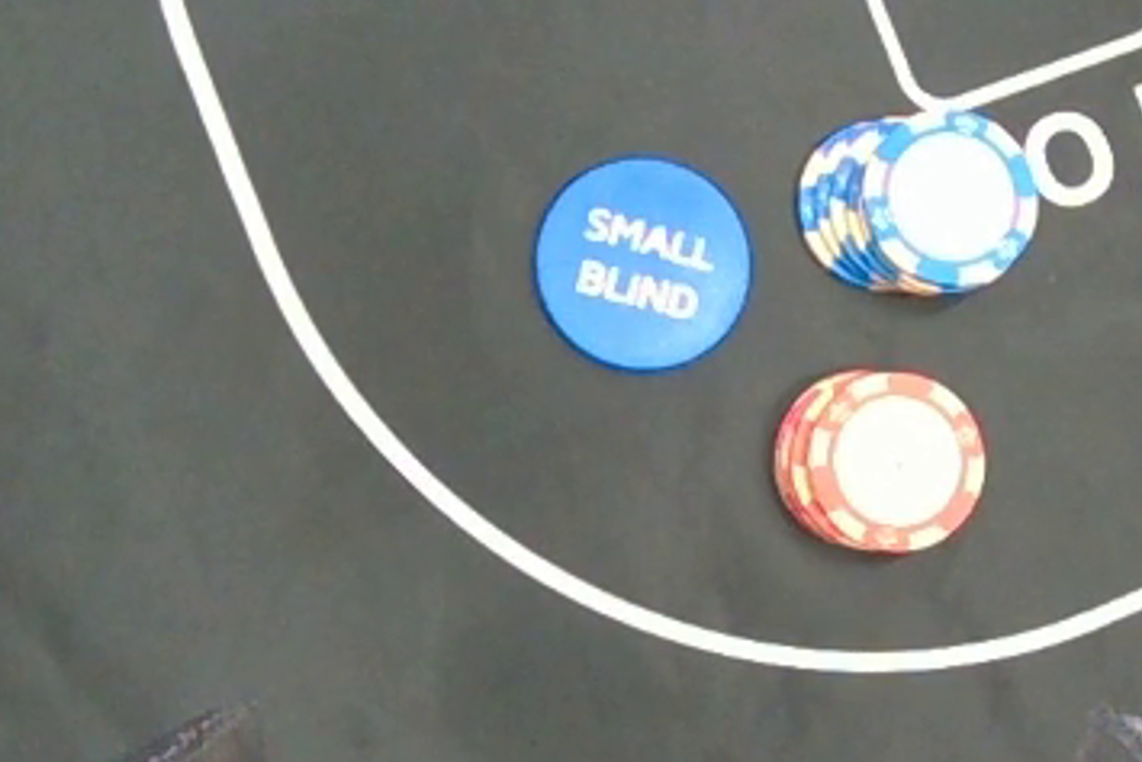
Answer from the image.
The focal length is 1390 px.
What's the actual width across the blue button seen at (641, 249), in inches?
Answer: approx. 1.9 inches
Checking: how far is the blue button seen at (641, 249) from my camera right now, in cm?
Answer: approx. 31.3 centimetres
